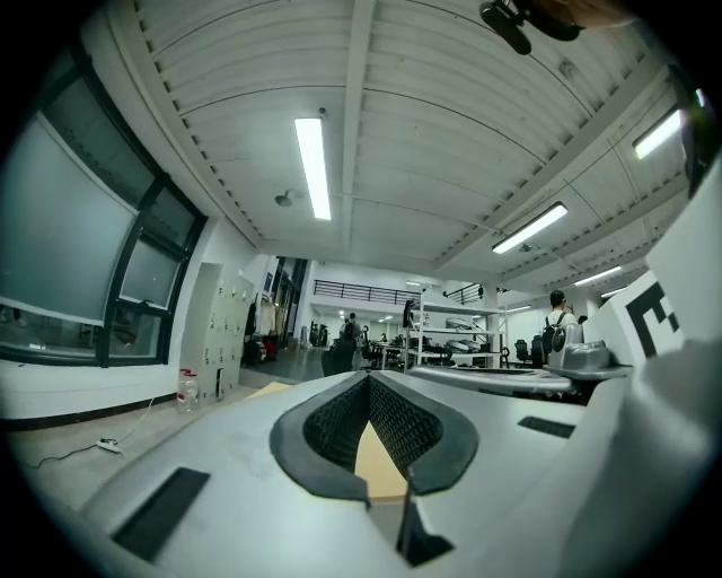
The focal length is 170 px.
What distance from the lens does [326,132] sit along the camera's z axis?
1184 mm

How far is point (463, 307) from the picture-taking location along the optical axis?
8.960ft

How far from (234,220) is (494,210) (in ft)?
12.277

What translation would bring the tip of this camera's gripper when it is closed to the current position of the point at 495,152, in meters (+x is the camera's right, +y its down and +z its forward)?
(1.196, -1.296, 0.979)

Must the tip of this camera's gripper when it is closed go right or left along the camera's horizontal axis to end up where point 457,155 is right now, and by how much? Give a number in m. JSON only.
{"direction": "right", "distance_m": 0.856}

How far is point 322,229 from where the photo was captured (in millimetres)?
2750

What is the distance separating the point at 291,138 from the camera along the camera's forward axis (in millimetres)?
1223

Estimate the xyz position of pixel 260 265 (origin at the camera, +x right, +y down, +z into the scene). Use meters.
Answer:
(-2.286, -0.483, 3.384)

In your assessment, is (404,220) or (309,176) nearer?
(309,176)

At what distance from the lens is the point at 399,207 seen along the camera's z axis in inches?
81.22

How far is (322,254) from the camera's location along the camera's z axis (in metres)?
3.232

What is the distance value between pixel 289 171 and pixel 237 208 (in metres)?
1.284

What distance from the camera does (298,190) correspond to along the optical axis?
6.213ft

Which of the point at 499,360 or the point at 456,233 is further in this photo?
the point at 499,360

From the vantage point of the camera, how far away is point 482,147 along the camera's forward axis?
3.566ft

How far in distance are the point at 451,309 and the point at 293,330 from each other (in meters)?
4.481

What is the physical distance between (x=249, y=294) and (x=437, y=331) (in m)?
3.134

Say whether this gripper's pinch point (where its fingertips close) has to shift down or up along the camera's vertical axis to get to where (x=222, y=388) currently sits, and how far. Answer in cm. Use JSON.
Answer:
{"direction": "down", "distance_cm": 134.4}

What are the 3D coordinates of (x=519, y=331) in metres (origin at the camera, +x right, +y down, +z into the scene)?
(5.623, 1.582, 4.860)

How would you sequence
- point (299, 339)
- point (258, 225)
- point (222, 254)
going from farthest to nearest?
point (299, 339)
point (258, 225)
point (222, 254)

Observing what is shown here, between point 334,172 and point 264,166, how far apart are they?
0.813m

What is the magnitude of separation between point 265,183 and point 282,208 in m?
0.495

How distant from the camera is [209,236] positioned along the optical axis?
1.858 metres

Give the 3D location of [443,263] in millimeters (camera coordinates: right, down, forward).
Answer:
(1503, -462, 3060)

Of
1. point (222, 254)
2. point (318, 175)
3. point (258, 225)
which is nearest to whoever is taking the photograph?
point (318, 175)

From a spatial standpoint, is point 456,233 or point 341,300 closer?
point 456,233

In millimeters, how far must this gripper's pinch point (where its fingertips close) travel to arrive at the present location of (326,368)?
1550
